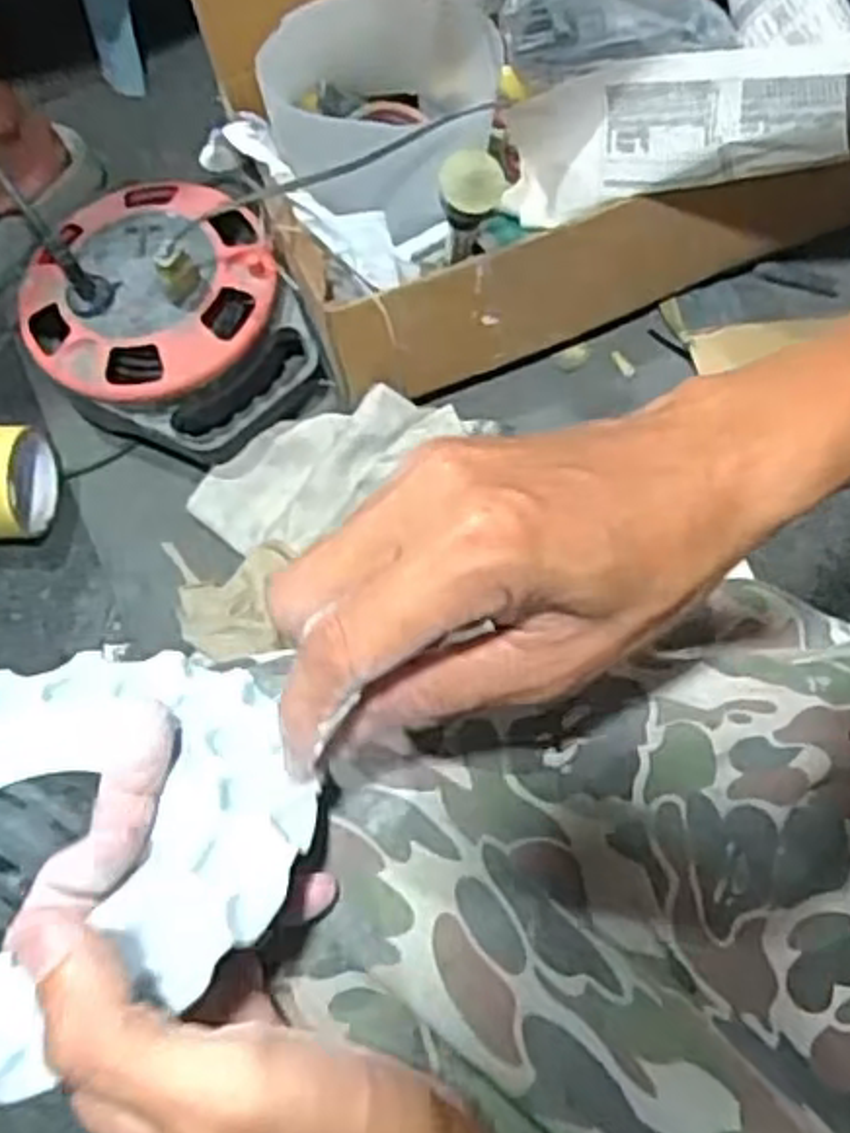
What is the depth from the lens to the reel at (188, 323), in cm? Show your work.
Edges: (85, 205), (244, 445)
Real size across the view ≈ 22.8 cm
Size in pixels = √((244 − 85)² + (445 − 205)²) = 288 px
Focal length ≈ 1110 px
Depth = focal length × real size / size in pixels = 1110 × 22.8 / 288 = 87.9 cm
